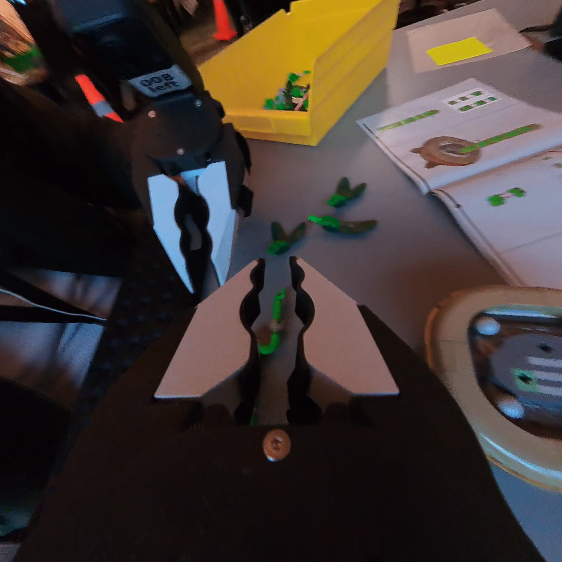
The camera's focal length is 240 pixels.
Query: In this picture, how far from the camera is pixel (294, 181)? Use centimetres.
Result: approximately 32 cm
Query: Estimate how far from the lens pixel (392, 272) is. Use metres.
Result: approximately 0.22 m
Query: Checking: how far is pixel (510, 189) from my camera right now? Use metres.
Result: approximately 0.22 m
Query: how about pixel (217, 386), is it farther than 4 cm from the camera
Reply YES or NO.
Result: YES
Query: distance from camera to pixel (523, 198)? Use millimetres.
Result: approximately 212 mm
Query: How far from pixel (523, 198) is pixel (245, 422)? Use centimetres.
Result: approximately 31 cm
